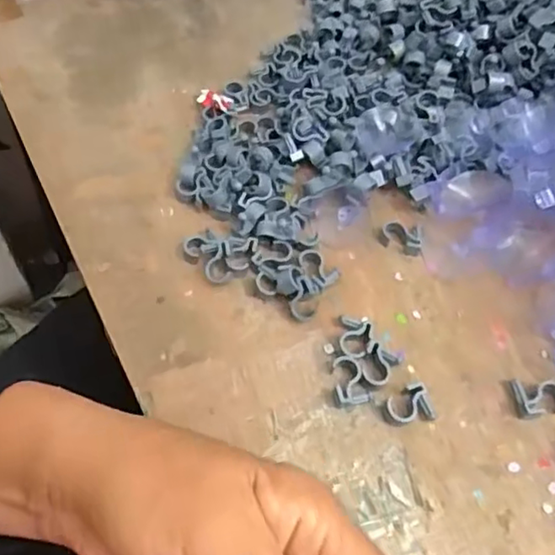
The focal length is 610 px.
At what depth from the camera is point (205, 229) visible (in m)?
0.382

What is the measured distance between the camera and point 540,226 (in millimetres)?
404

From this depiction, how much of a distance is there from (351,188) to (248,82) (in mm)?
125

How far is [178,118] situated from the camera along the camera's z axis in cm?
43.1

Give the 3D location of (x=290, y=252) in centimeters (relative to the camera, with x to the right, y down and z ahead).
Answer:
(0.6, -1.6, 37.6)

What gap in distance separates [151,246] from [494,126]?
0.247m

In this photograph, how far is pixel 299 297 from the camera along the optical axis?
0.354 meters

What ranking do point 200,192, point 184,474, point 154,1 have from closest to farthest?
point 184,474, point 200,192, point 154,1

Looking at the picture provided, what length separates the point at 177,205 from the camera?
39.2 centimetres

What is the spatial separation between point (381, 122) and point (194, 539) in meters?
0.313

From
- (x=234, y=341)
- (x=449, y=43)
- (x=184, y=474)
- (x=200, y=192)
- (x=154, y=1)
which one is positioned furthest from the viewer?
(x=154, y=1)

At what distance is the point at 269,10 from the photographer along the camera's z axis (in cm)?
50.2

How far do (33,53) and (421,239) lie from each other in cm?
32.9

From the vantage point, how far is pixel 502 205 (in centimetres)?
40.0

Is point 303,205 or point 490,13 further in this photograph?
point 490,13

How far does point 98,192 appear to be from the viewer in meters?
0.389

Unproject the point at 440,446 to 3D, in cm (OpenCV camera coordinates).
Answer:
(8.1, 8.5, 33.9)

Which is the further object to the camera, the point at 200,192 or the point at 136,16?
the point at 136,16

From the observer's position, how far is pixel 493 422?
0.350 meters

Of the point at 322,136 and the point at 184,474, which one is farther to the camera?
the point at 322,136

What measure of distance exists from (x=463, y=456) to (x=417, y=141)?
0.641 ft

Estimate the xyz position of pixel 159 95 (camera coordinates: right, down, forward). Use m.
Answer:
(-0.089, -0.138, 0.443)

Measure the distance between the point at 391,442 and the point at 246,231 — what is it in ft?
0.465
